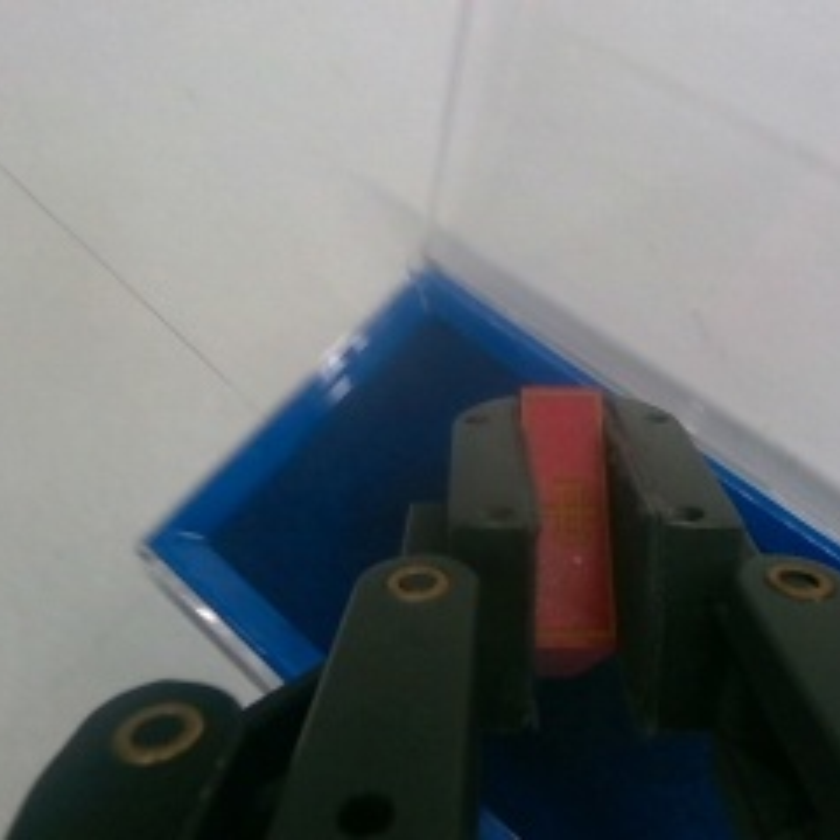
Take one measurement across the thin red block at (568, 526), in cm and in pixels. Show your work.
Actual span ≈ 3.8 cm
Endpoints: (560, 388), (578, 671)
Span in the image = √((578 − 560)² + (671 − 388)²) = 284 px
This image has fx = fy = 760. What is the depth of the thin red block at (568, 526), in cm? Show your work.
Distance from the camera = focal length × actual span ÷ span in the image = 760 × 3.8 ÷ 284 = 10.2 cm
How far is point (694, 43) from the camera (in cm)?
21.9
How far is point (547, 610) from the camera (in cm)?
9.0
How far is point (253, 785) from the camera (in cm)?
6.0
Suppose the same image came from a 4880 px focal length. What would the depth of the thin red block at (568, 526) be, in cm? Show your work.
Distance from the camera = focal length × actual span ÷ span in the image = 4880 × 3.8 ÷ 284 = 65.3 cm
